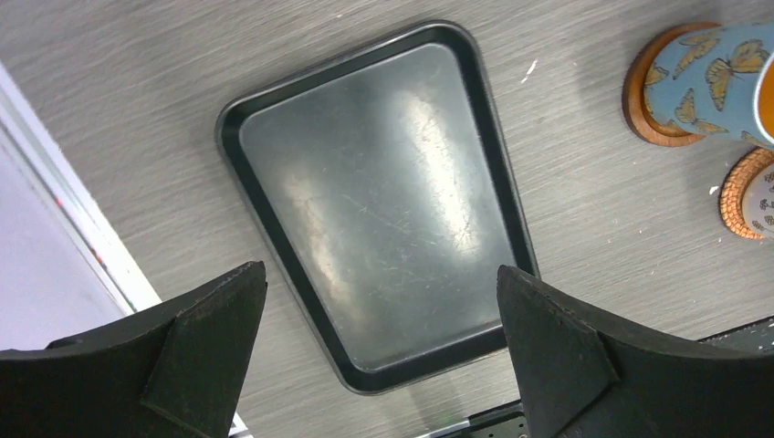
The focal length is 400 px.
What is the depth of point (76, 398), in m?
0.059
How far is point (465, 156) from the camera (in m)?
0.382
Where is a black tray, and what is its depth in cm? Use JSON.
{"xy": [363, 148], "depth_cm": 37.4}
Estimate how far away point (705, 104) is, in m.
0.293
